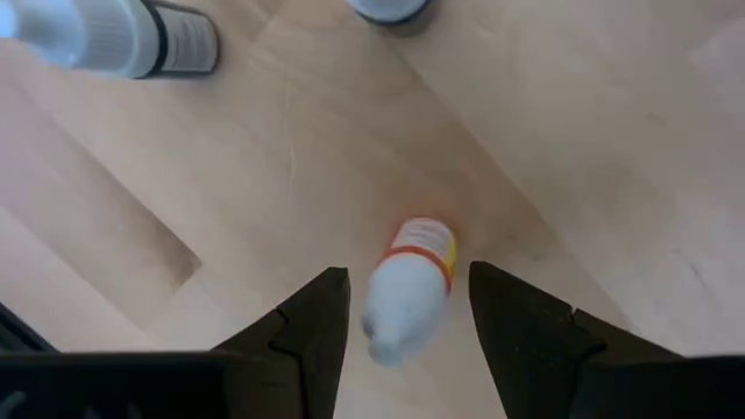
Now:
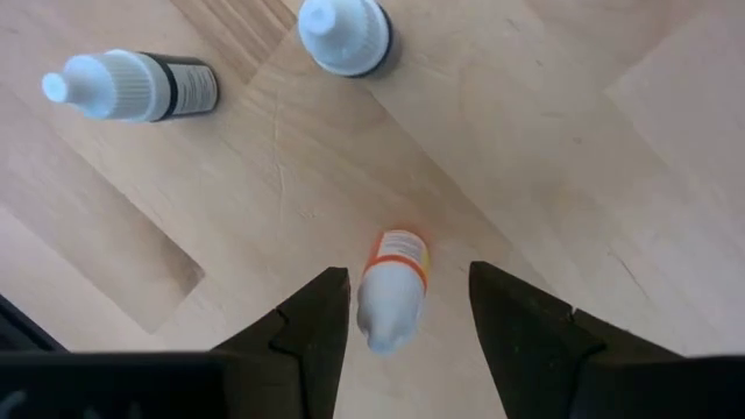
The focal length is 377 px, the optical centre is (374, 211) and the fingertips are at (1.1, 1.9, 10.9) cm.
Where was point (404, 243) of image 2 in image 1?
[427, 233]
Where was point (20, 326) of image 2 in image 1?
[9, 326]
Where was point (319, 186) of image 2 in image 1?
[335, 165]
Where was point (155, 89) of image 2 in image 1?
[138, 33]
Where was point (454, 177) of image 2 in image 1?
[494, 156]
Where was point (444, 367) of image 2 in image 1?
[467, 373]
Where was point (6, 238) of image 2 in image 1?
out of view
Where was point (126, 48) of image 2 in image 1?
out of view
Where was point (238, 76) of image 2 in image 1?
[242, 31]
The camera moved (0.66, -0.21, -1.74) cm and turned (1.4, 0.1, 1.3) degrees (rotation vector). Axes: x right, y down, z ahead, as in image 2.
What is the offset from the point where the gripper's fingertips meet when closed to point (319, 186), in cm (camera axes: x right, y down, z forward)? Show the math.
Same point in image 1: (335, 165)
Lens distortion: small
Corrected for the turn = (335, 165) rotated by (-1.4, -0.1, -1.3) degrees = (334, 175)
Disparity in x = 334 − 319 = 15 px
Pixels from centre = 334 − 374 = -40 px
Depth = (focal length × move right − pixels from centre × move ahead) / disparity = (377 × 0.66 − (-40) × (-1.74)) / 15 = (248.82 − 69.6) / 15 = 179.22 / 15 = 11.9 cm
Right of the camera = (x − centre x) × depth / focal length = (319 − 374) × 11.9 / 377 = -1.7 cm
Down from the camera = (y − centre y) × depth / focal length = (186 − 211) × 11.9 / 377 = -0.8 cm
From the fingertips = (right, down, depth) − fingertips = (-1.7, -0.8, 11.9) − (1.1, 1.9, 10.9) = (-2.8, -2.7, 1.0) cm
Between the fingers? no
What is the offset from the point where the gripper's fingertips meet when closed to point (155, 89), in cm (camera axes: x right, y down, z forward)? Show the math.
Same point in image 1: (138, 33)
Lens distortion: small
Corrected for the turn = (138, 33) rotated by (-1.4, -0.1, -1.3) degrees = (136, 49)
Disparity in y = 49 − 89 = -40 px
Pixels from centre = 49 − 211 = -162 px
Depth = (focal length × move down − pixels from centre × move ahead) / disparity = (377 × (-0.21) − (-162) × (-1.74)) / (-40) = (-79.17 − 281.88) / (-40) = -361.05 / (-40) = 9.0 cm
Right of the camera = (x − centre x) × depth / focal length = (155 − 374) × 9.0 / 377 = -5.2 cm
Down from the camera = (y − centre y) × depth / focal length = (89 − 211) × 9.0 / 377 = -2.9 cm
From the fingertips = (right, down, depth) − fingertips = (-5.2, -2.9, 9.0) − (1.1, 1.9, 10.9) = (-6.3, -4.8, -1.9) cm
Between the fingers? no
